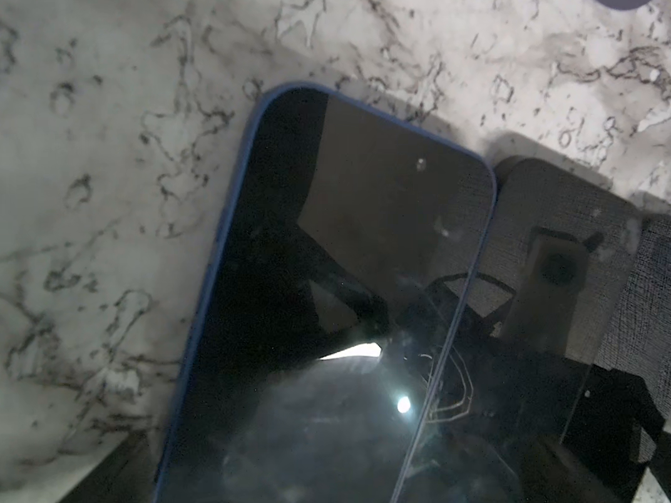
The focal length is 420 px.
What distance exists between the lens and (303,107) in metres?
0.09

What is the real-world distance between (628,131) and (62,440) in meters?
0.19

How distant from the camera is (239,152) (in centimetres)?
9.4

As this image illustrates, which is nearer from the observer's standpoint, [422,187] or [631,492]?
[422,187]

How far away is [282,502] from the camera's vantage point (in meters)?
0.12

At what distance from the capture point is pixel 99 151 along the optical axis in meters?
0.08

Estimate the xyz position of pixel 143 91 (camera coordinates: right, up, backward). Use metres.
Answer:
(-0.040, 0.031, -0.084)

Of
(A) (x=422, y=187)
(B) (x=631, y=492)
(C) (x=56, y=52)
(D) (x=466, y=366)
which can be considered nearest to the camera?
(C) (x=56, y=52)

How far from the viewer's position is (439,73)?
113 millimetres

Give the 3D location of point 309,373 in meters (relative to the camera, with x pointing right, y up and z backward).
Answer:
(-0.006, -0.028, -0.108)

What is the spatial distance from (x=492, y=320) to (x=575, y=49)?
0.280 feet

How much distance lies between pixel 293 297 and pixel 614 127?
0.13m

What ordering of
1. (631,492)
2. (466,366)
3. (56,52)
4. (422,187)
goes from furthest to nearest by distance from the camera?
(631,492) → (466,366) → (422,187) → (56,52)

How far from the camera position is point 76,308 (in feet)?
0.30

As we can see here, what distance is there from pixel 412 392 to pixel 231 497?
54mm

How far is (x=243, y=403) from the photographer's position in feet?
0.33

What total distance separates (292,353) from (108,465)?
4.2 cm

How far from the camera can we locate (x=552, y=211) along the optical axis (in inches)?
5.10

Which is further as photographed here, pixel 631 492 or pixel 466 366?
pixel 631 492

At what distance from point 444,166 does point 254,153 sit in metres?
0.05

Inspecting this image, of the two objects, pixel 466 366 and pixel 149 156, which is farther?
pixel 466 366

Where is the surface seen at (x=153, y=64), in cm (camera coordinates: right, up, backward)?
(-3.7, 3.6, -8.4)

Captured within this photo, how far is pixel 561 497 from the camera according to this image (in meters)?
0.08
